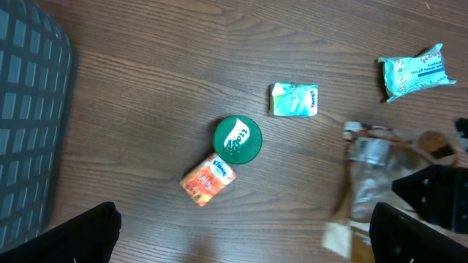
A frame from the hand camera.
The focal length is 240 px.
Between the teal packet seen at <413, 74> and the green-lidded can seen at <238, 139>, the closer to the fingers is the green-lidded can.
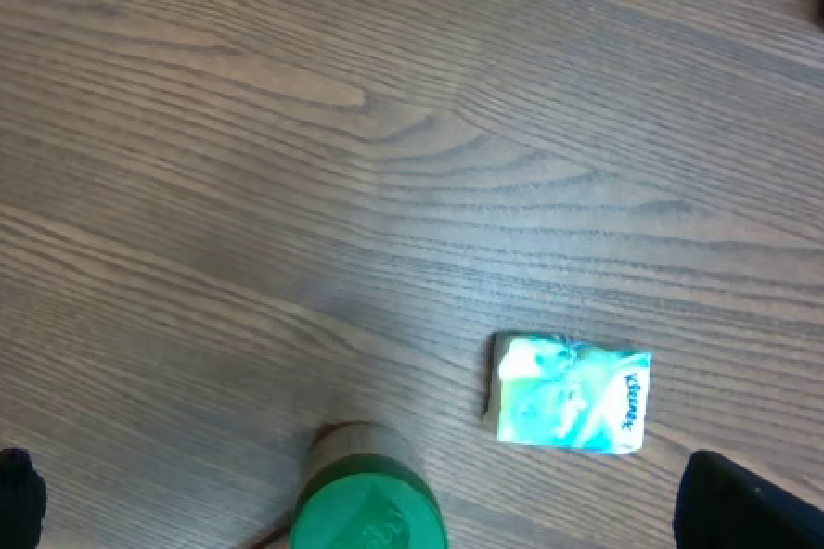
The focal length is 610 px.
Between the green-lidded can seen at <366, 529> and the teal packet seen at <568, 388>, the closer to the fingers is the green-lidded can.
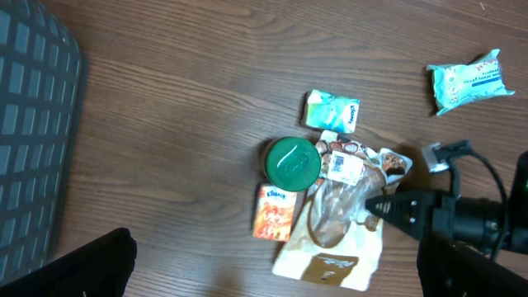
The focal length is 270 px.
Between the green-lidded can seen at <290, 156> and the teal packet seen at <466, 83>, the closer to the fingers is the green-lidded can.
